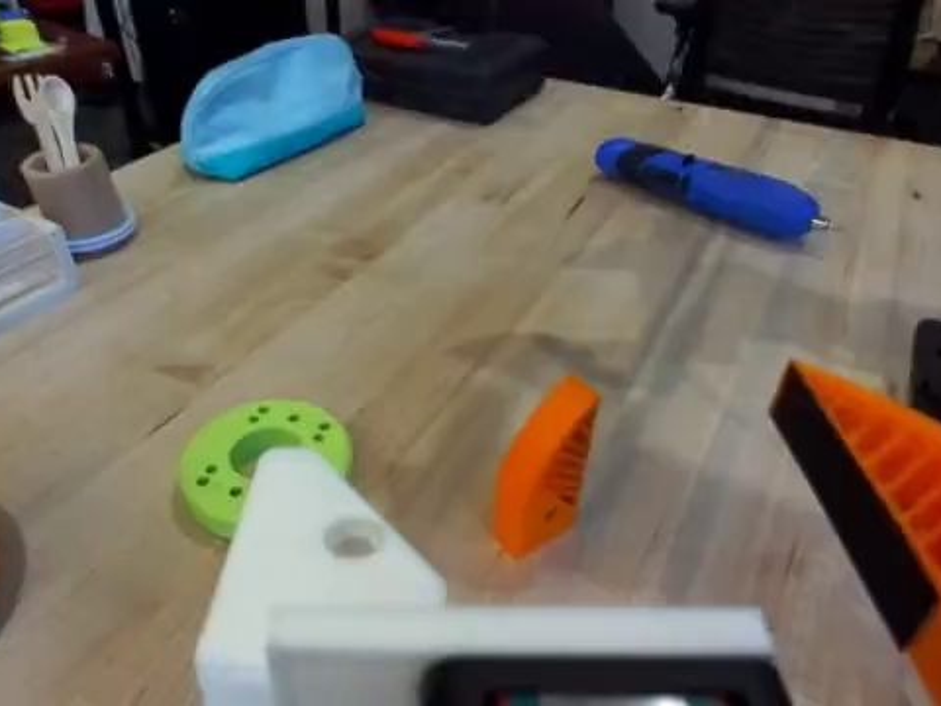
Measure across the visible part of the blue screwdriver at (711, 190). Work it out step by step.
Real span ≈ 4.0 cm
Endpoints: (704, 212), (721, 166)
Span in the image = √((721 − 704)² + (212 − 166)²) = 49 px
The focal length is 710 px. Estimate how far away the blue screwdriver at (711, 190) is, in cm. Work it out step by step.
Distance from the camera = focal length × real span ÷ span in the image = 710 × 4.0 ÷ 49 = 58.0 cm
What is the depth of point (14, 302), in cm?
49.7
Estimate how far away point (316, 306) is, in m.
0.515
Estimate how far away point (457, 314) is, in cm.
51.0
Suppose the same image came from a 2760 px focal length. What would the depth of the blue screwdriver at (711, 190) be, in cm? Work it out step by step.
Distance from the camera = focal length × real span ÷ span in the image = 2760 × 4.0 ÷ 49 = 225.3 cm
